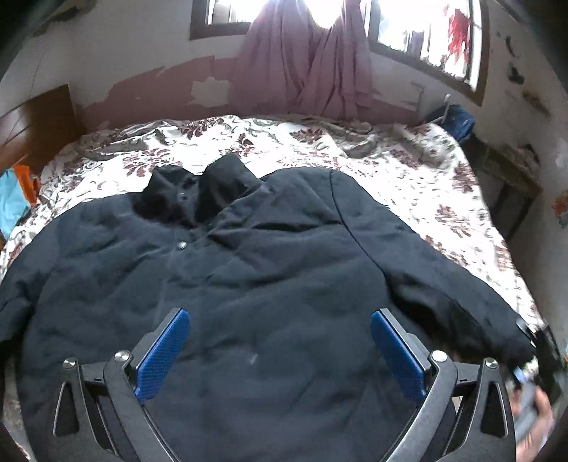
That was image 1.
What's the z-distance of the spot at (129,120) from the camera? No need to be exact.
85 cm
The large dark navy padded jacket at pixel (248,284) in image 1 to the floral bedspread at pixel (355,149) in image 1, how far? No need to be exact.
68 cm
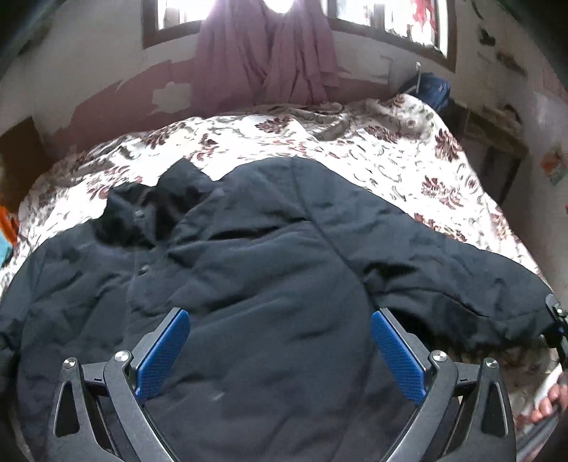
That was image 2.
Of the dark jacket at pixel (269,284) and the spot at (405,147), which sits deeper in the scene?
the spot at (405,147)
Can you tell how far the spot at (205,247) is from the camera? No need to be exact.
23 cm
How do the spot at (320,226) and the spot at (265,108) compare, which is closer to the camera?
the spot at (320,226)
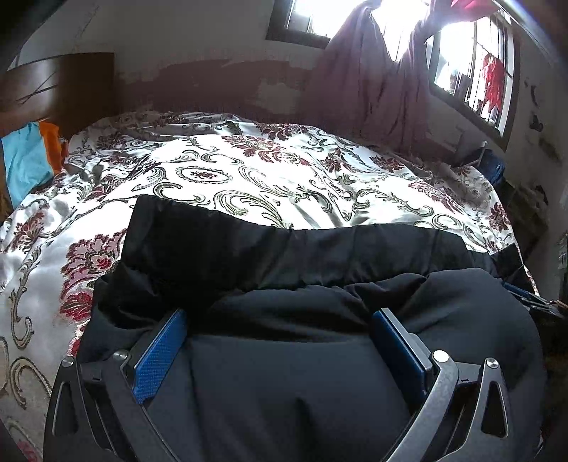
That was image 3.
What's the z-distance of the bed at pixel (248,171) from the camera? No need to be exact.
33 cm
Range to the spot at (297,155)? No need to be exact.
45 cm
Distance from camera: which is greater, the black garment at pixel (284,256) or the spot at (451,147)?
the spot at (451,147)
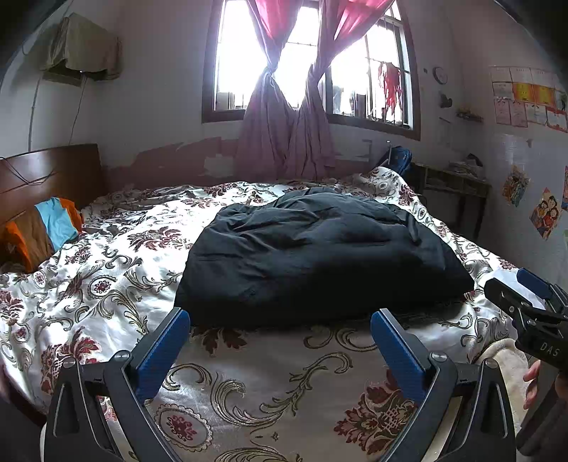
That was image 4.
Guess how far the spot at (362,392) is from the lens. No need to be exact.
20 cm
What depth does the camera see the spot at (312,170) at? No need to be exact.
141 cm
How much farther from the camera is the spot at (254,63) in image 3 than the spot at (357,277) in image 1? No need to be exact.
55 cm
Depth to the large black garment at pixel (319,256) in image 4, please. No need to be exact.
32 cm
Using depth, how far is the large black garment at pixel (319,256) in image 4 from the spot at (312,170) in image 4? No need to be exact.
123 cm
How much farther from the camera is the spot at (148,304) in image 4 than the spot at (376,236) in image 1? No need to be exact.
5 cm
